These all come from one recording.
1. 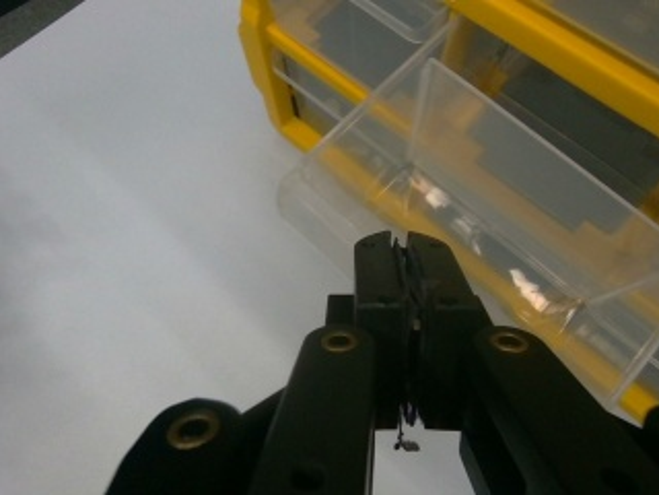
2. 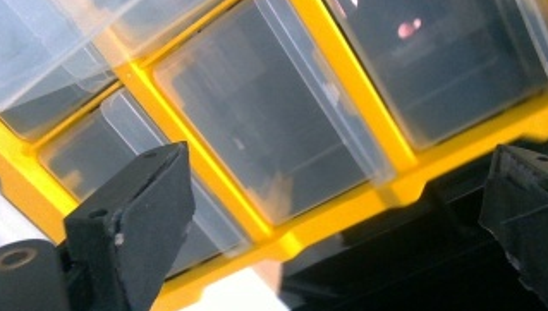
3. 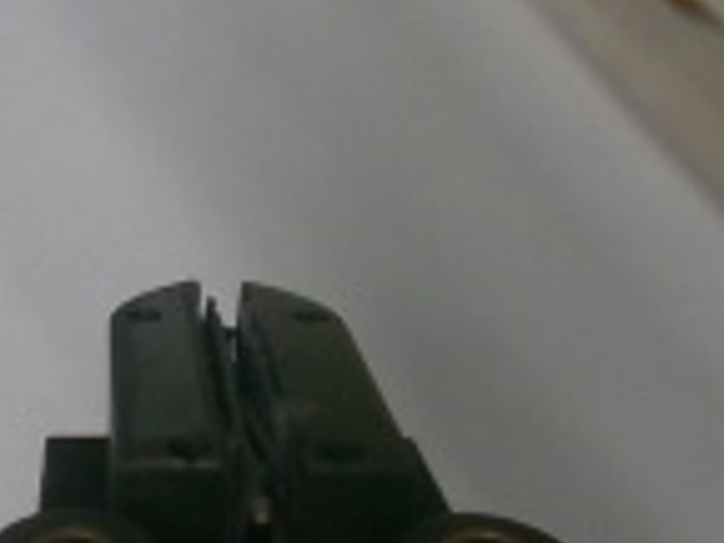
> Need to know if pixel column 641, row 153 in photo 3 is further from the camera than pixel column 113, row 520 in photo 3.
Yes.
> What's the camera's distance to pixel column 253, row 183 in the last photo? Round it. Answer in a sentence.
It's about 28 cm away.
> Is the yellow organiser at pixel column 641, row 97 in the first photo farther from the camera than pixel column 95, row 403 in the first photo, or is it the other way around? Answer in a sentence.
Pixel column 95, row 403 in the first photo is deeper.
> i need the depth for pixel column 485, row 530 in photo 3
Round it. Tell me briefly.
Roughly 8 cm.
